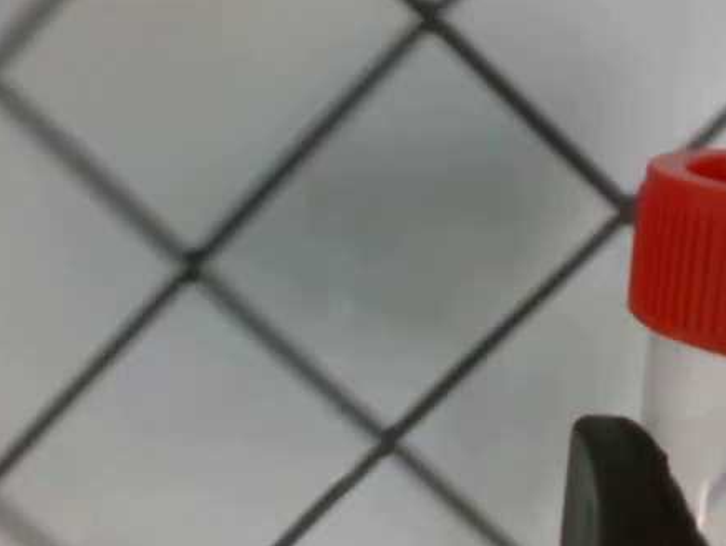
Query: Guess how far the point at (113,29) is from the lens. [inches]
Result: 6 in
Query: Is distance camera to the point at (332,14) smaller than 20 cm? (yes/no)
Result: yes
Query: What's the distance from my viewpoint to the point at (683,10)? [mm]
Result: 141 mm
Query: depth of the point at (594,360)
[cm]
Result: 15 cm
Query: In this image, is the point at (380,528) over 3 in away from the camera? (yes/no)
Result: yes
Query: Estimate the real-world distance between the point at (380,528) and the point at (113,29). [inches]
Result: 3 in
